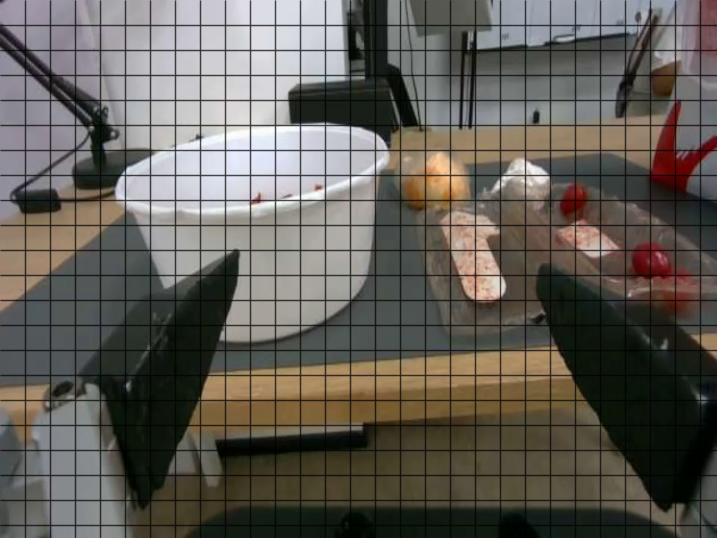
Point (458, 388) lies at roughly 9.7 inches from the camera.
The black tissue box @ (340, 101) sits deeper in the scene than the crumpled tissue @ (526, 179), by 9.7 inches.
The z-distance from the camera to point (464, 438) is 46.9 inches.
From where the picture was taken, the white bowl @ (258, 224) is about 10.2 inches away.
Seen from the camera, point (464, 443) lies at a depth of 46.5 inches.
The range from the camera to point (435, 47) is 109.9 inches.
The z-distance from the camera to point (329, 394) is 9.9 inches.
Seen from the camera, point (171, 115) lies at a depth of 33.5 inches.
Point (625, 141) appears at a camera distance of 26.8 inches.
